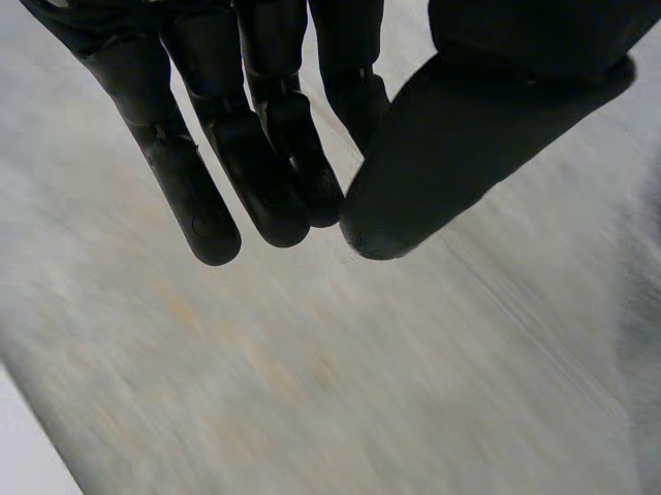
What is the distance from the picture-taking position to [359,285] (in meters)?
0.56

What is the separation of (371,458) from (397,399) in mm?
78

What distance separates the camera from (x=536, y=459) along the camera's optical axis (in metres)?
0.50

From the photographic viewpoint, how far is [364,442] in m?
0.51

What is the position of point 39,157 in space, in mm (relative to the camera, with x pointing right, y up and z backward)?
(-435, 140, -599)

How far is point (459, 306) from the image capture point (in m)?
0.55

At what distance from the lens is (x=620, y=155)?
59.9 cm

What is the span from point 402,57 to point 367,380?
50.1 cm

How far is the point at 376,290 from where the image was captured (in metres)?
0.56

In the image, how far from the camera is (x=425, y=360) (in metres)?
0.53

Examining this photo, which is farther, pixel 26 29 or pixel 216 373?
pixel 26 29

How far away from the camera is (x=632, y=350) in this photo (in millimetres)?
534

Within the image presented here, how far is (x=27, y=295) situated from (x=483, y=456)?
643 millimetres

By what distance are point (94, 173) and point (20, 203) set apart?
0.369 feet

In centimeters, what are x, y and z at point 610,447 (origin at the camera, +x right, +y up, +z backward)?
(35.2, -24.8, -50.6)

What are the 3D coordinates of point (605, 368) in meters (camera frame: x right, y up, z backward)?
(0.361, -0.155, -0.529)

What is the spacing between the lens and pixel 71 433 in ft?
1.68

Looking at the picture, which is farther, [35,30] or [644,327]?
[35,30]

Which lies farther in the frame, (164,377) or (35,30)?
(35,30)

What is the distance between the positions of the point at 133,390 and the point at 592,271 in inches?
25.19

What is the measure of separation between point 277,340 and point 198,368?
109 millimetres
